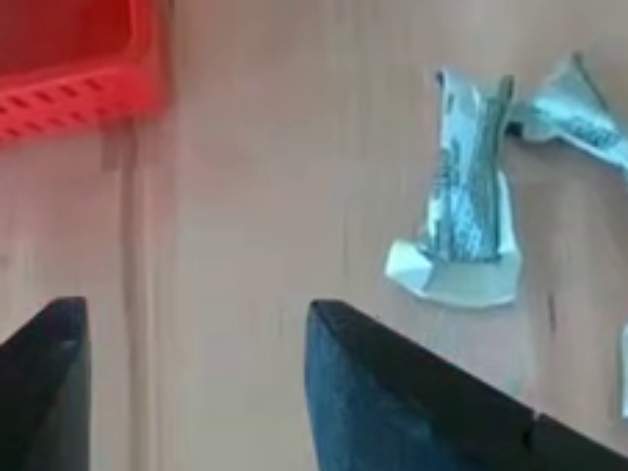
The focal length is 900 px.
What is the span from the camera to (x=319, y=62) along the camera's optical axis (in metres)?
0.25

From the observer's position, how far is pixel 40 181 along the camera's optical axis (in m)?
0.26

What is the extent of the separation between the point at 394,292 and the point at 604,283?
0.156 ft

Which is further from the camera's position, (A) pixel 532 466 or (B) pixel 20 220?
(B) pixel 20 220

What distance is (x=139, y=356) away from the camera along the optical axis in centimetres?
24.0

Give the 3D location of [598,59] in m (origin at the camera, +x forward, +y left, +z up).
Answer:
(0.243, -0.070, 0.045)

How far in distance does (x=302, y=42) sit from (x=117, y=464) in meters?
0.13

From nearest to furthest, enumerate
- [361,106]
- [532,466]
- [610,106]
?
[532,466], [610,106], [361,106]

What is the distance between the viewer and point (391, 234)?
0.24 meters

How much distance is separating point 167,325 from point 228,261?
24 millimetres

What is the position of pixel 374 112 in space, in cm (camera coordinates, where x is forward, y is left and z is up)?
(24.8, -1.5, 3.3)

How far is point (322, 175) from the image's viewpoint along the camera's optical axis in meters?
0.25

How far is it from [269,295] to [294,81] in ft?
0.20

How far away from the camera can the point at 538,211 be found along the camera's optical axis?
0.23 m

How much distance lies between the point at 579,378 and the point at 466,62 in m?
0.08

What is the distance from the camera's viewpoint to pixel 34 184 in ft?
0.85

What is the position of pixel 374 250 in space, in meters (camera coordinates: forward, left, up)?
(0.238, -0.014, -0.004)

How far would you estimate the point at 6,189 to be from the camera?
0.849 ft

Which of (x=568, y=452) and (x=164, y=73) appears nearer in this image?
(x=568, y=452)

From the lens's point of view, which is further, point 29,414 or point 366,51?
point 366,51

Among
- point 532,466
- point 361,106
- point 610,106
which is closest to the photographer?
point 532,466

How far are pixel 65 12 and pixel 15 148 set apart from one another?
4.6cm

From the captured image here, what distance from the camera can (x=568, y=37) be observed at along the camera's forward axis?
24.6 centimetres
